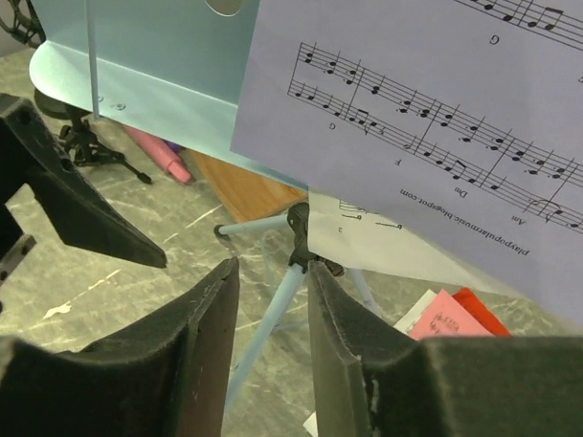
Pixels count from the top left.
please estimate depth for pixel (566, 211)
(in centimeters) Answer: 15.3 cm
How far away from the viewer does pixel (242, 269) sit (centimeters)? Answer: 64.0 cm
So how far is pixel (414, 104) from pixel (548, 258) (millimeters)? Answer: 83 mm
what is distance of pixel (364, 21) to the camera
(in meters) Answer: 0.146 m
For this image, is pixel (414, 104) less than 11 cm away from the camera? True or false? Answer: False
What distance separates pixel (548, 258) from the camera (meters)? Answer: 0.167 m
